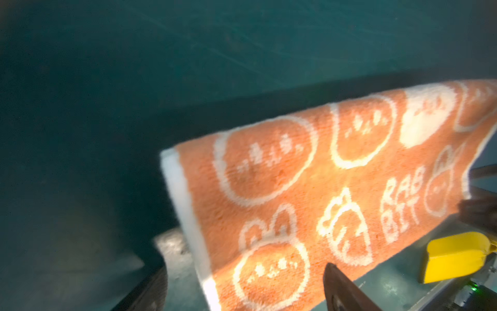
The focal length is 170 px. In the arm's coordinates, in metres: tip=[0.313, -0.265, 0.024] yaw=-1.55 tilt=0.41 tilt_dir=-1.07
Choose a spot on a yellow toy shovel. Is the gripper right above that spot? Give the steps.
Yellow toy shovel: at (449, 256)
Going straight down, the gripper lands at: (244, 262)
Gap right in the image ≈ 0.262 m
Gap up in the image ≈ -0.084 m (measured parallel to the ground, though from here the point appears above the landing spot)
Image right, in the arm's axes = (cos(yaw), sin(yaw)) = (cos(-1.55), sin(-1.55)) = (0.021, -1.000)
Image up, in the arm's axes = (-sin(yaw), cos(yaw)) = (1.000, 0.021)
Move = gap right × image right + gap up × image up = 0.262 × (0.021, -1.000) + (-0.084) × (1.000, 0.021) = (-0.078, -0.264) m
Target = tip + move = (0.313, -0.265) + (-0.078, -0.264) = (0.235, -0.529) m
Distance to move = √((-0.078)² + (-0.264)²) = 0.275 m
Lined up (within 0.02 m)? 0.275 ≥ 0.02, so no
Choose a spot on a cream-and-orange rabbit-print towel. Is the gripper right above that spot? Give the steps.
Cream-and-orange rabbit-print towel: at (330, 183)
Going straight down, the gripper lands at: (244, 262)
Gap right in the image ≈ 0.052 m
Gap up in the image ≈ 0.036 m
Image right, in the arm's axes = (cos(yaw), sin(yaw)) = (cos(-1.55), sin(-1.55)) = (0.021, -1.000)
Image up, in the arm's axes = (-sin(yaw), cos(yaw)) = (1.000, 0.021)
Move = gap right × image right + gap up × image up = 0.052 × (0.021, -1.000) + 0.036 × (1.000, 0.021) = (0.037, -0.051) m
Target = tip + move = (0.313, -0.265) + (0.037, -0.051) = (0.350, -0.316) m
Distance to move = √(0.037² + (-0.051)²) = 0.063 m
Lined up (within 0.02 m)? 0.063 ≥ 0.02, so no
